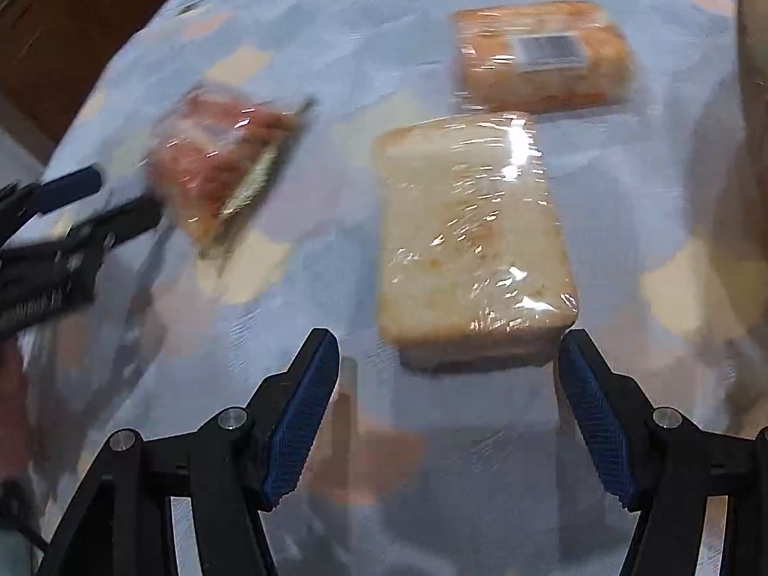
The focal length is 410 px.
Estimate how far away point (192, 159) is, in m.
0.157
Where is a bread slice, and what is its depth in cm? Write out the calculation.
Position in the image: (478, 284)
Opposite edges: (381, 246), (560, 235)
Size in the image = sqrt((560 - 381)^2 + (246 - 235)^2) = 179 px
True size ≈ 5.1 cm
Distance = focal length * true size / size in the image = 410 * 5.1 / 179 = 11.7 cm
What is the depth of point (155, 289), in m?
0.165
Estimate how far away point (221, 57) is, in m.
0.241
